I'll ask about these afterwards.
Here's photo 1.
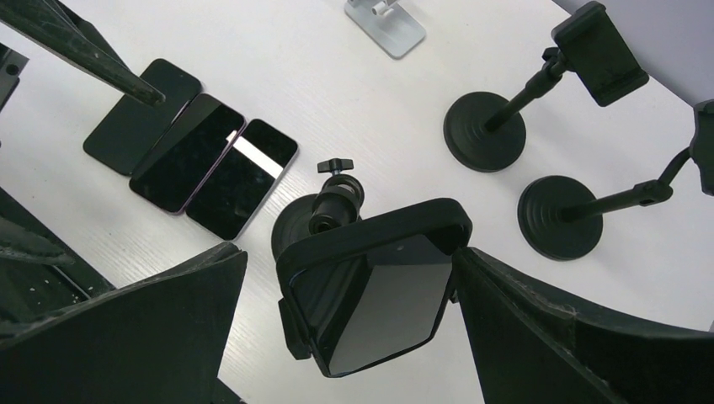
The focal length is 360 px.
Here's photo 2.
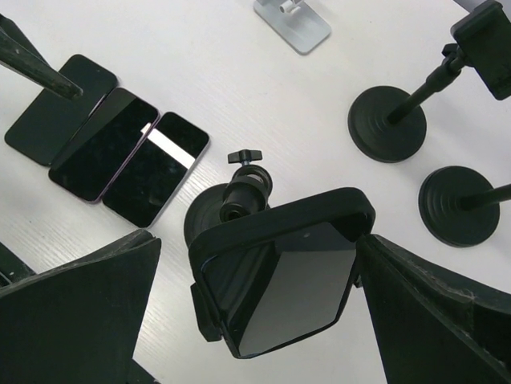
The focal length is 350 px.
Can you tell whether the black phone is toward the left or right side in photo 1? left
